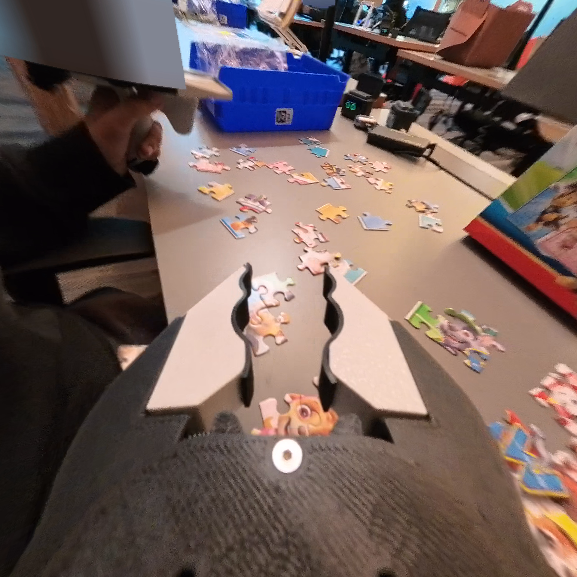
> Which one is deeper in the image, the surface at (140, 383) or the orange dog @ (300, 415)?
orange dog @ (300, 415)
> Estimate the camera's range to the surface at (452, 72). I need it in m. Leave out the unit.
1.535
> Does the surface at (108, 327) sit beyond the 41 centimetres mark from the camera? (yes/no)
No
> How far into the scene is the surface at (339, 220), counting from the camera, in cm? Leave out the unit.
34.7
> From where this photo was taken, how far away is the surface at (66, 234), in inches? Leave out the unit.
11.7
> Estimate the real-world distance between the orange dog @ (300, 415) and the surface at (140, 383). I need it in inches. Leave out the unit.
5.5
